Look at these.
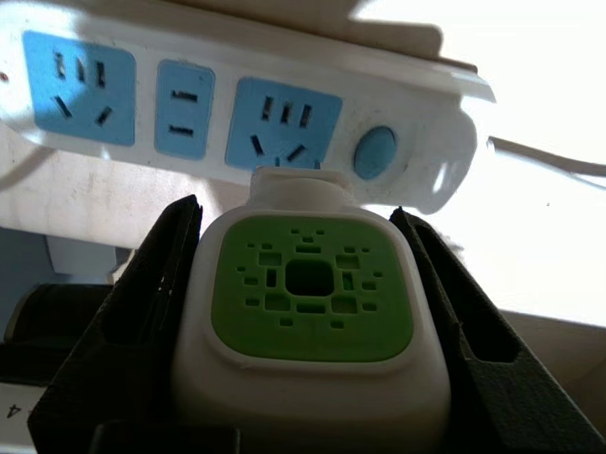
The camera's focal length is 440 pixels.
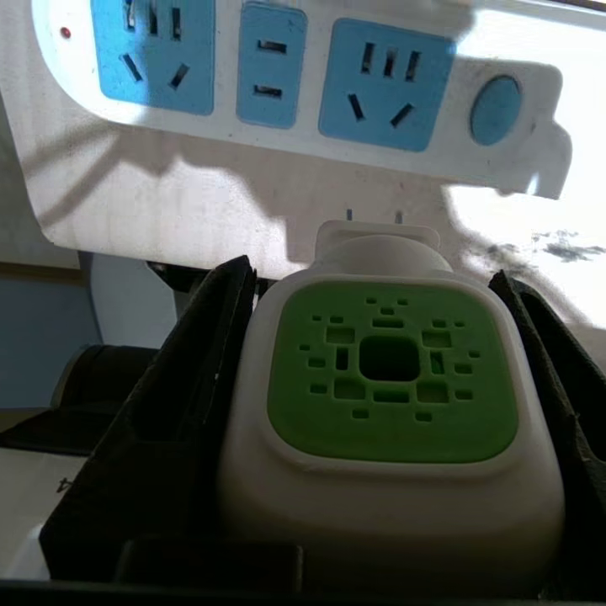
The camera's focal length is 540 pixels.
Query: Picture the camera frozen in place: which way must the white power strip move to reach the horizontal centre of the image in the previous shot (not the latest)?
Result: Right
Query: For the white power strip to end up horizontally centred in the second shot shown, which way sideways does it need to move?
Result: Left
